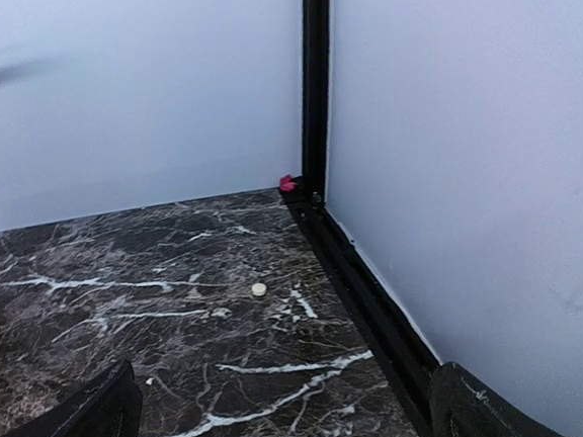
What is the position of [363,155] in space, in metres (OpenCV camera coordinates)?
(0.084, -0.073, 0.393)

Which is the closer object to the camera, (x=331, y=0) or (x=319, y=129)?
(x=331, y=0)

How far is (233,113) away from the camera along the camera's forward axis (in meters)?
0.459

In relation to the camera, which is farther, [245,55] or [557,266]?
[245,55]

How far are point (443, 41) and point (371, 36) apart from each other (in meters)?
0.116

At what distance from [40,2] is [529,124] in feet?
1.719

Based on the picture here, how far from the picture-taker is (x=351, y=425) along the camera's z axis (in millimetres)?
200

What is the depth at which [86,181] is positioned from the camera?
435mm

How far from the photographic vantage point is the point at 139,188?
18.38 inches

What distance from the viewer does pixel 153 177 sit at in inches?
18.36

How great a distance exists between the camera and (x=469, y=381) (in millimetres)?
78

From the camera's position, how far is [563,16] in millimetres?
126

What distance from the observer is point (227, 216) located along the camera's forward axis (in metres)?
0.427

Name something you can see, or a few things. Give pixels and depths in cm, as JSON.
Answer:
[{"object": "small white disc", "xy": [258, 289], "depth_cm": 31.0}]

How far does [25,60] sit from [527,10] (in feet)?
1.721

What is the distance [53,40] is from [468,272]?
0.524 meters

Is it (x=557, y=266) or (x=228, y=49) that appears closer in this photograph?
(x=557, y=266)

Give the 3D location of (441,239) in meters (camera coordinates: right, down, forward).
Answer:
(0.128, 0.018, 0.277)
